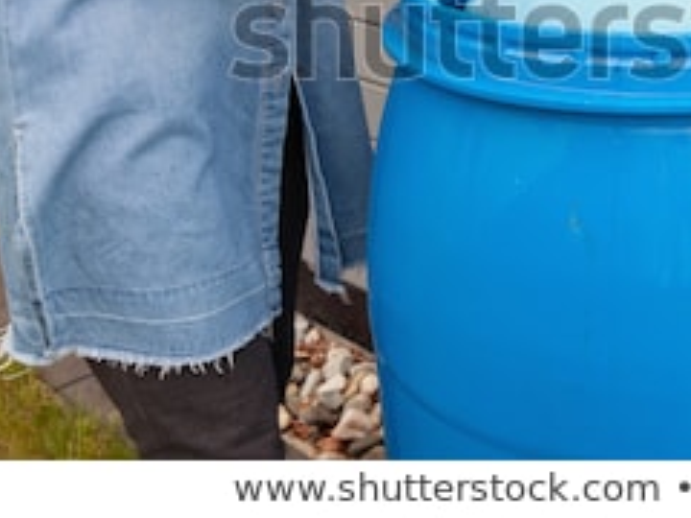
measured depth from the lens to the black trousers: 6 feet
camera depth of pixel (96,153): 6 feet
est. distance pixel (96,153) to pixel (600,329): 2 feet
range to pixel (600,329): 5 feet
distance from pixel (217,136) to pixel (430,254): 1 foot
